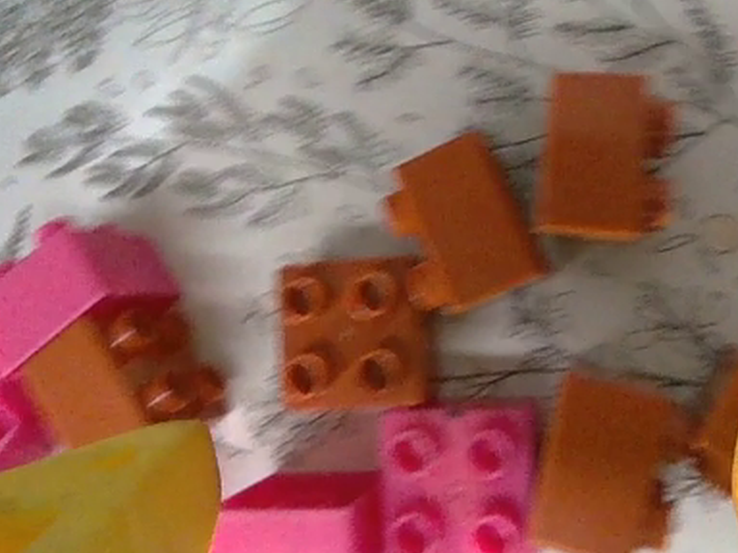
Starting at the pink brick seen at x=105, y=268 in the picture, which direction, left or right, leads horizontally to the pink lego seen at x=455, y=469? Answer in JSON.
Answer: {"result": "right"}
If sunlight bounced off a mirror at the pink brick seen at x=105, y=268 and landed on the small orange-brown plastic brick seen at x=455, y=205, which way in the frame would the reflected light travel, left or right? Answer in JSON.
Answer: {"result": "right"}
